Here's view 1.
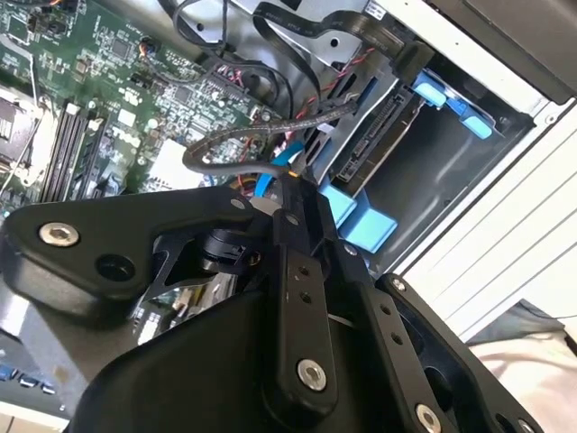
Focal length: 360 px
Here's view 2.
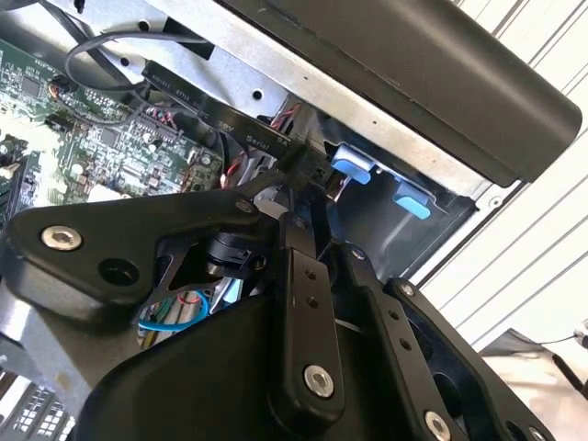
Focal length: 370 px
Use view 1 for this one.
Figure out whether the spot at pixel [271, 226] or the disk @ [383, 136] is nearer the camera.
The spot at pixel [271, 226].
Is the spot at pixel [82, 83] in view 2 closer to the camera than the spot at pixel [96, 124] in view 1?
Yes.
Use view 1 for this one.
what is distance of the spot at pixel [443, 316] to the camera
~0.467m.
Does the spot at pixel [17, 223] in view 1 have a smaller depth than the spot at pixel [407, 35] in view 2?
Yes.
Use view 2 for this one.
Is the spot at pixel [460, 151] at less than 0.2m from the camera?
Yes.
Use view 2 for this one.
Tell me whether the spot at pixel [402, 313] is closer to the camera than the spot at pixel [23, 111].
Yes.
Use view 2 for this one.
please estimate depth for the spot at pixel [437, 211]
~0.164m.
